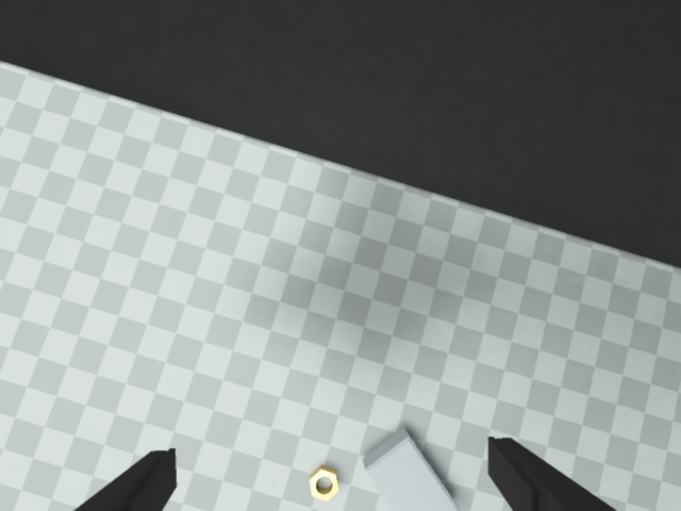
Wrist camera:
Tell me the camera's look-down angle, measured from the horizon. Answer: 83 deg.
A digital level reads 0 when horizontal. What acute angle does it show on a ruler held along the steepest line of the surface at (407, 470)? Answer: 0 deg.
